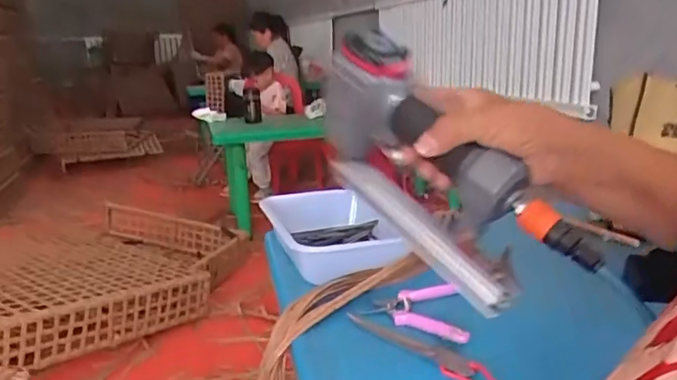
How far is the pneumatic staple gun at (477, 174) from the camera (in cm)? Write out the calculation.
Edges: (325, 100), (516, 285)
Real span ≈ 23.3 cm
Apparent span = √((516 − 325)² + (285 − 100)²) = 266 px
Focal length ≈ 560 px
Distance = focal length × real span / apparent span = 560 × 23.3 / 266 = 49.1 cm
